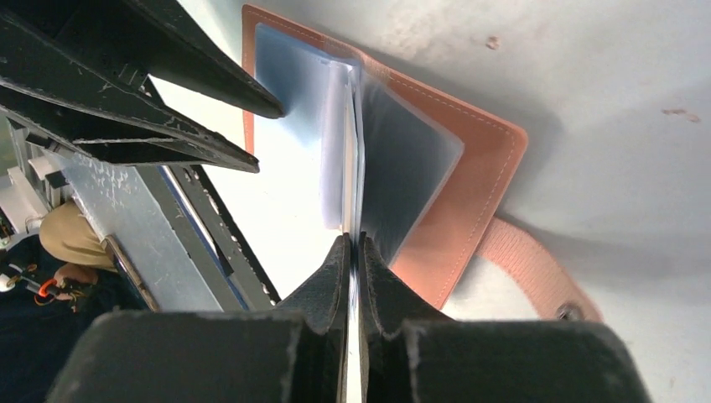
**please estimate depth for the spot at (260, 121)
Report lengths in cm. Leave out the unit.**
21.0

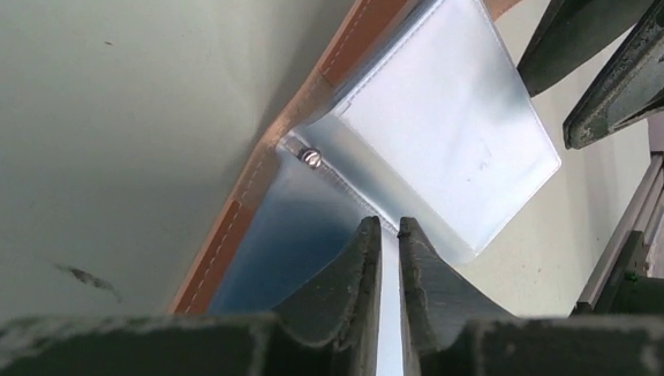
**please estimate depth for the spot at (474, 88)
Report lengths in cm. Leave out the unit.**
14.9

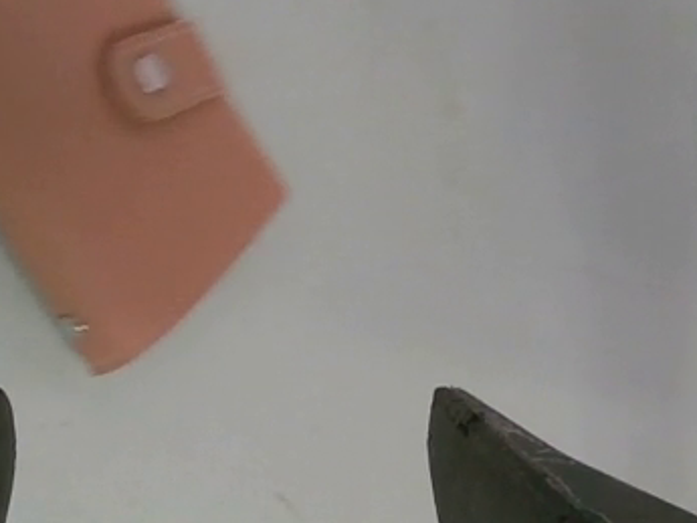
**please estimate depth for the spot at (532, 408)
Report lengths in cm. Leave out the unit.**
39.0

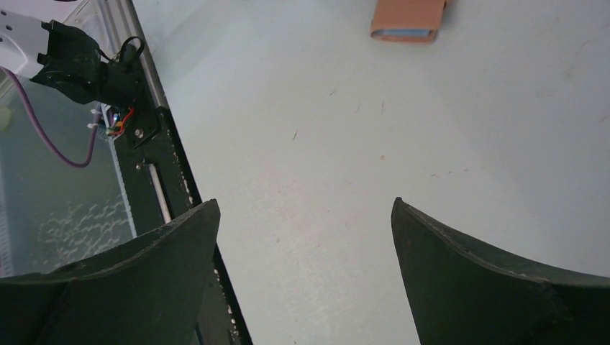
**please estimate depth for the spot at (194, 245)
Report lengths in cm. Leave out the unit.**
11.5

